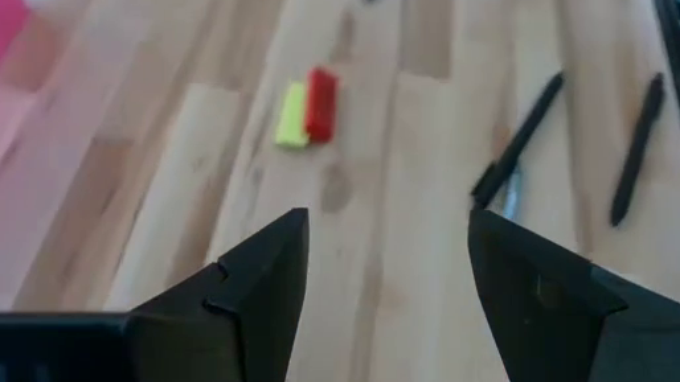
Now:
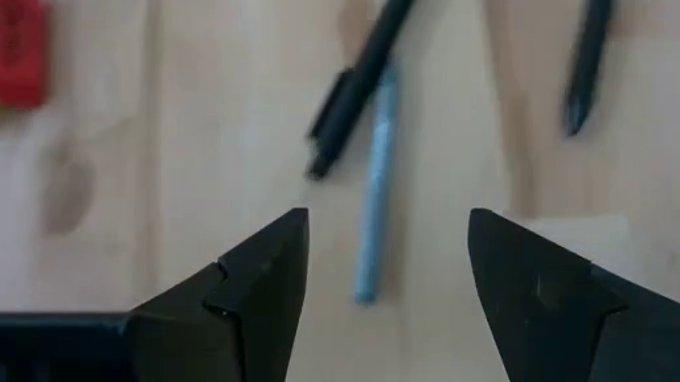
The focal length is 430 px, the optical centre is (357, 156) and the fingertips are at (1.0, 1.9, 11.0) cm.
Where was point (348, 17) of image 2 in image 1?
[494, 134]
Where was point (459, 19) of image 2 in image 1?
[555, 149]
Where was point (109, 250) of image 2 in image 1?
[357, 229]
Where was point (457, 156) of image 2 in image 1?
[550, 221]
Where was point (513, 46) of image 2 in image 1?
[584, 169]
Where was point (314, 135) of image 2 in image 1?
[473, 193]
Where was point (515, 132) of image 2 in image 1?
[582, 216]
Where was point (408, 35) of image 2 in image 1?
[527, 150]
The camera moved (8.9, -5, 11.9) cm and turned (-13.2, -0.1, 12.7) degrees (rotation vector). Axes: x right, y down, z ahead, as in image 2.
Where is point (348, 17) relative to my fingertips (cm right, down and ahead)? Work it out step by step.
Same point in image 1: (494, 134)
Lens distortion: small
Without the rotation = (494, 134) rotated by (13.2, 0.1, -12.7) degrees = (482, 1)
Shift in x = 482 - 348 = 134 px
Pixels from centre = 482 - 357 = 125 px
Depth = (focal length · move right - pixels from centre · move ahead) / shift = (430 · 8.9 - 125 · 11.9) / 134 = (3827 - 1487.5) / 134 = 2339.5 / 134 = 17.5 cm
Right of the camera = (x - centre x) · depth / focal length = (348 - 357) · 17.5 / 430 = -0.4 cm
Down from the camera = (y - centre y) · depth / focal length = (17 - 156) · 17.5 / 430 = -5.7 cm
Offset = (right, down, depth) - fingertips = (-0.4, -5.7, 17.5) - (1.0, 1.9, 11.0) = (-1.4, -7.6, 6.5) cm
Between the fingers? no
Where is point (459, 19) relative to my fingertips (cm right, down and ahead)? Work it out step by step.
Same point in image 1: (555, 149)
Lens distortion: small
Without the rotation = (555, 149) rotated by (13.2, 0.1, -12.7) degrees = (547, 2)
Shift in x = 547 - 459 = 88 px
Pixels from centre = 547 - 357 = 190 px
Depth = (focal length · move right - pixels from centre · move ahead) / shift = (430 · 8.9 - 190 · 11.9) / 88 = (3827 - 2261) / 88 = 1566 / 88 = 17.8 cm
Right of the camera = (x - centre x) · depth / focal length = (459 - 357) · 17.8 / 430 = 4.2 cm
Down from the camera = (y - centre y) · depth / focal length = (19 - 156) · 17.8 / 430 = -5.7 cm
Offset = (right, down, depth) - fingertips = (4.2, -5.7, 17.8) - (1.0, 1.9, 11.0) = (3.2, -7.6, 6.8) cm
Between the fingers? no
